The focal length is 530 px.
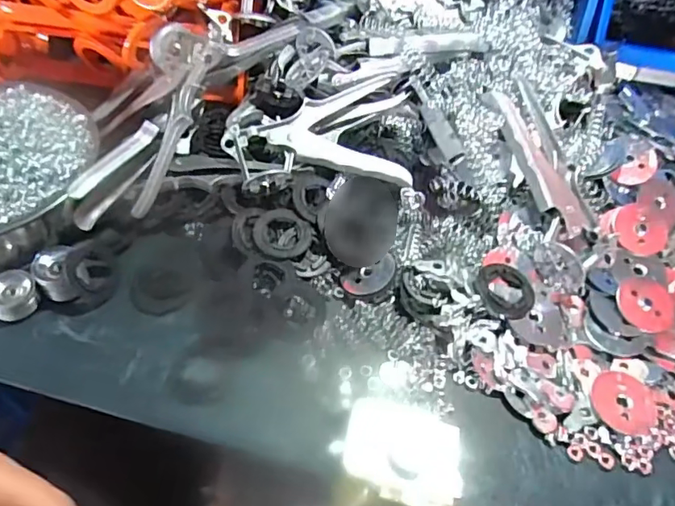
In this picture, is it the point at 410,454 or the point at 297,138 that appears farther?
the point at 297,138

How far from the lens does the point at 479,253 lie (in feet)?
1.469

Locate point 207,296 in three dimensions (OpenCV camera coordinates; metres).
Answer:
(-0.104, 0.035, 0.425)

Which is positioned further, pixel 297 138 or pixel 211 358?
pixel 297 138

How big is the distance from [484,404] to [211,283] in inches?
9.06

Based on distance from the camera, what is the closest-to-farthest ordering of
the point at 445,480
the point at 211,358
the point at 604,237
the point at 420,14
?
1. the point at 445,480
2. the point at 211,358
3. the point at 604,237
4. the point at 420,14

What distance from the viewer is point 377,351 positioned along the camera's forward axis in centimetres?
40.8

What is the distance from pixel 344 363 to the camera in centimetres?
39.9

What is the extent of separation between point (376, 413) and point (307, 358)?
6.5 cm

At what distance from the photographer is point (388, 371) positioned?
400 mm

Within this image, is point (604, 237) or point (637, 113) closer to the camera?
point (604, 237)

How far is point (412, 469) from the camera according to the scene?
359mm

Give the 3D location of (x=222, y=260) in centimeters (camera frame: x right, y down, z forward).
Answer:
(-9.4, 0.6, 43.3)

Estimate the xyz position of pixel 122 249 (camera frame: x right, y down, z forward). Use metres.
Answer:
(-0.180, -0.003, 0.443)

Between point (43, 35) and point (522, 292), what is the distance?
0.545 m

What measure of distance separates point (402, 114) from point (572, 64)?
158 millimetres

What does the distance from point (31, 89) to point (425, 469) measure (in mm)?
443

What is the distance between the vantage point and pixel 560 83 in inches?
18.79

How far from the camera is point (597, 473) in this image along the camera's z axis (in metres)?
0.367

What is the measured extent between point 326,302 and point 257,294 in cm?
5.5

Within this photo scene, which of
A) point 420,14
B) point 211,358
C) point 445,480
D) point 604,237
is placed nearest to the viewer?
point 445,480

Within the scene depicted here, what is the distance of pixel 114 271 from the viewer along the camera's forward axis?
43.4 centimetres

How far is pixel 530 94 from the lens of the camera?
442mm
